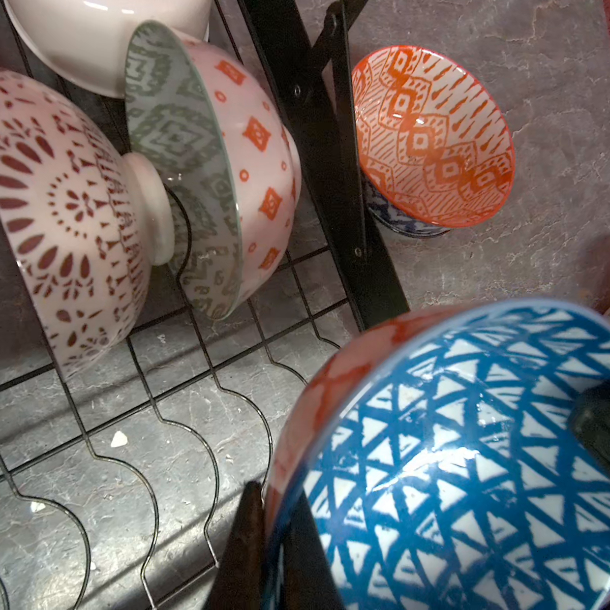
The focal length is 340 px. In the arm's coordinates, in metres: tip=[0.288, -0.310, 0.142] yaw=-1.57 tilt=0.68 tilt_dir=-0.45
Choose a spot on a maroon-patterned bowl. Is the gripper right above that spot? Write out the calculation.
Maroon-patterned bowl: at (62, 211)
Spot straight below the gripper: (196, 418)
Error right in the picture ≈ -0.058 m
Error up in the picture ≈ 0.076 m
Picture right, in the arm's axes = (cos(yaw), sin(yaw)) = (cos(-1.57), sin(-1.57)) = (0.001, -1.000)
Picture up, in the arm's axes = (-sin(yaw), cos(yaw)) = (1.000, 0.001)
Move = error right * picture right + error up * picture up = -0.058 * (0.001, -1.000) + 0.076 * (1.000, 0.001) = (0.076, 0.058) m
Goal = tip + move = (0.288, -0.310) + (0.076, 0.058) = (0.364, -0.252) m
Length of the move = sqrt(0.076^2 + 0.058^2) = 0.096 m
Lined up (within 0.02 m)? 0.096 >= 0.02, so no
